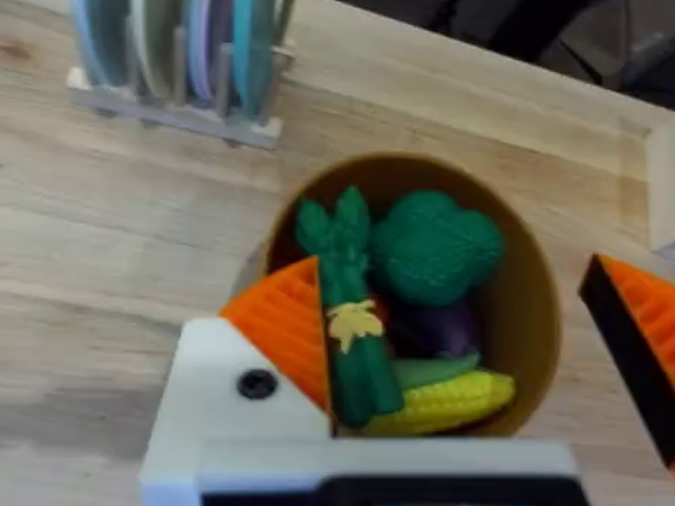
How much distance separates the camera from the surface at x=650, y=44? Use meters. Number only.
1.786
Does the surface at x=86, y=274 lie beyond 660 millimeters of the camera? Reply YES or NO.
NO
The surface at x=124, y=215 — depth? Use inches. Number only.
12.0
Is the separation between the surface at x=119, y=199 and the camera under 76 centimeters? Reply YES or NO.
YES
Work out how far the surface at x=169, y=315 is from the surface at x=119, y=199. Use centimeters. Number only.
7.5
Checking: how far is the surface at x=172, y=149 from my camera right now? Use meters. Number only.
0.328
